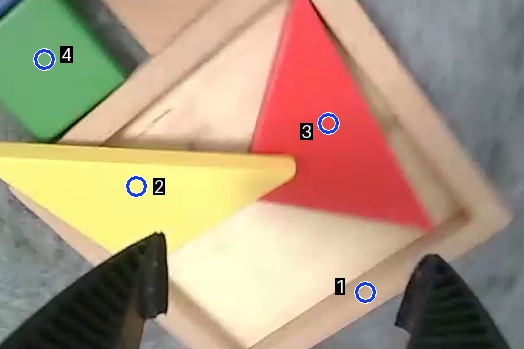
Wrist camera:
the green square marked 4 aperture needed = 38 mm.
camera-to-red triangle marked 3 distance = 176 mm.
